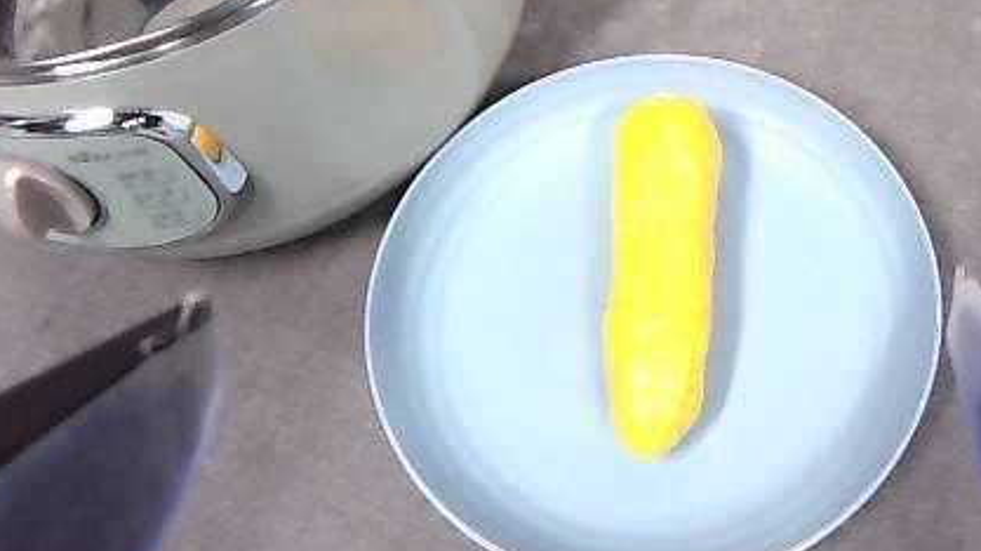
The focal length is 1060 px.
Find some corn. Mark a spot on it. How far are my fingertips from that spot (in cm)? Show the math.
Where the fingertips would meet: pixel (594, 326), depth ~ 13.4 cm
Corn: pixel (664, 269), depth ~ 35.8 cm
Forward = object depth - fingertip depth = 35.8 - 13.4 = 22.4 cm
Right of the fingertips ~ 2.4 cm
Down from the fingertips ~ 2.4 cm
Distance = sqrt(forward**2 + right**2 + down**2) = sqrt(22.4**2 + 2.4**2 + 2.4**2) = 22.7 cm
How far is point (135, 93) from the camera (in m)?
0.32
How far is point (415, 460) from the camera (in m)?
0.35
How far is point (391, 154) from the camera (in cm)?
39.1
